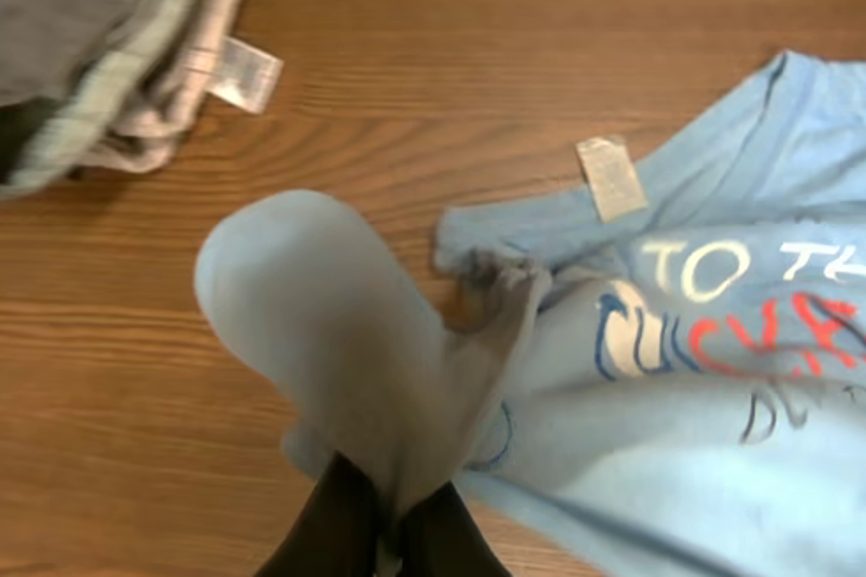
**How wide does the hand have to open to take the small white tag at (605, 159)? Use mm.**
26

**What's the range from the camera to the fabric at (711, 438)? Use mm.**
298

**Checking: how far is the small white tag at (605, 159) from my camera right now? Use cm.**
33

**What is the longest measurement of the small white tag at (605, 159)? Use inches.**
2

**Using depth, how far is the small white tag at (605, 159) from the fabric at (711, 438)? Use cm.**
16

